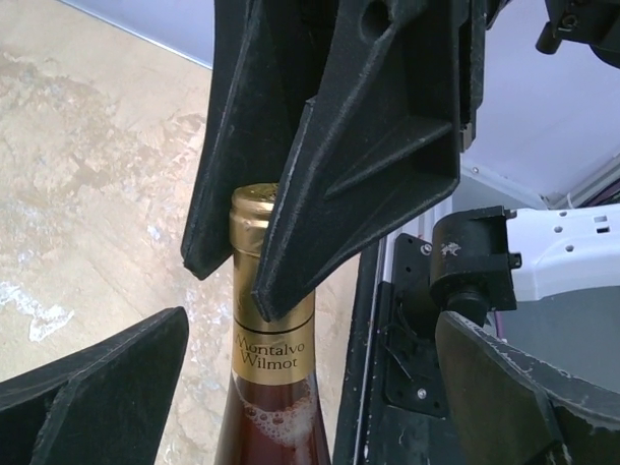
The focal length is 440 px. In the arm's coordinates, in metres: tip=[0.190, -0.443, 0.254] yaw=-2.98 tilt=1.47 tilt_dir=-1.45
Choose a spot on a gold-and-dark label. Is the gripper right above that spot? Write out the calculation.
Gold-and-dark label: at (271, 355)
Spot straight below the gripper: (308, 321)
Offset right in the picture ≈ -0.012 m
Offset up in the picture ≈ -0.013 m
Picture right, in the arm's axes = (cos(yaw), sin(yaw)) = (cos(-2.98), sin(-2.98)) = (-0.987, -0.161)
Picture up, in the arm's axes = (-sin(yaw), cos(yaw)) = (0.161, -0.987)
Move = offset right * picture right + offset up * picture up = -0.012 * (-0.987, -0.161) + (-0.013) * (0.161, -0.987) = (0.010, 0.015) m
Target = tip + move = (0.190, -0.443) + (0.010, 0.015) = (0.200, -0.428) m
Length of the move = sqrt(0.010^2 + 0.015^2) = 0.018 m
Lined up (within 0.02 m)? 0.018 < 0.02, so yes
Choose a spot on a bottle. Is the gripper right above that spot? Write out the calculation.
Bottle: at (271, 450)
Spot straight below the gripper: (308, 321)
Offset right in the picture ≈ -0.003 m
Offset up in the picture ≈ -0.037 m
Picture right, in the arm's axes = (cos(yaw), sin(yaw)) = (cos(-2.98), sin(-2.98)) = (-0.987, -0.161)
Picture up, in the arm's axes = (-sin(yaw), cos(yaw)) = (0.161, -0.987)
Move = offset right * picture right + offset up * picture up = -0.003 * (-0.987, -0.161) + (-0.037) * (0.161, -0.987) = (-0.003, 0.037) m
Target = tip + move = (0.190, -0.443) + (-0.003, 0.037) = (0.187, -0.406) m
Length of the move = sqrt((-0.003)^2 + 0.037^2) = 0.037 m
Lined up (within 0.02 m)? 0.037 >= 0.02, so no
